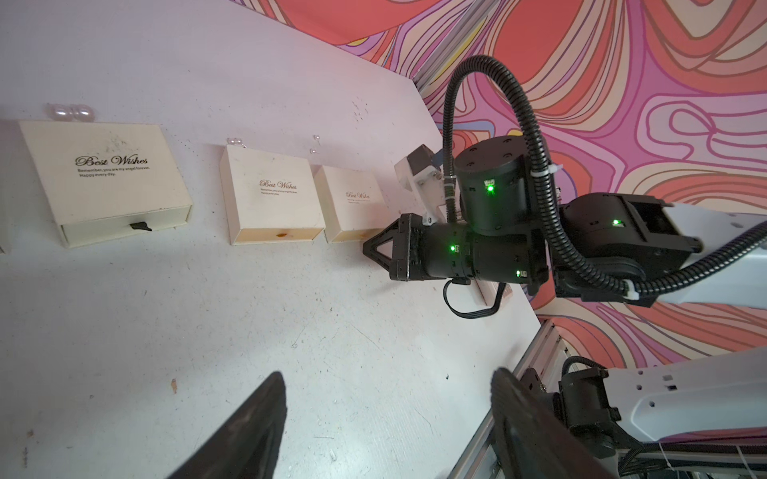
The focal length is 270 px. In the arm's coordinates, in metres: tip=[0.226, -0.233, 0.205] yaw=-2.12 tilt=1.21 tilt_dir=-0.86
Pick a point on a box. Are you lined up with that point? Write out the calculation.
Box: pixel (108, 170)
Where the gripper would land if it went straight down: (234, 420)
Error right in the image ≈ -0.144 m
Error up in the image ≈ 0.141 m
Image right, in the arm's axes = (cos(yaw), sin(yaw)) = (cos(-2.12), sin(-2.12)) = (-0.522, -0.853)
Image up, in the arm's axes = (-sin(yaw), cos(yaw)) = (0.853, -0.522)
Move = error right × image right + error up × image up = -0.144 × (-0.522, -0.853) + 0.141 × (0.853, -0.522) = (0.195, 0.049) m
Goal = tip + move = (0.226, -0.233) + (0.195, 0.049) = (0.421, -0.184) m
Distance to move = √(0.195² + 0.049²) = 0.201 m
Lined up (within 0.02 m)? 0.201 ≥ 0.02, so no
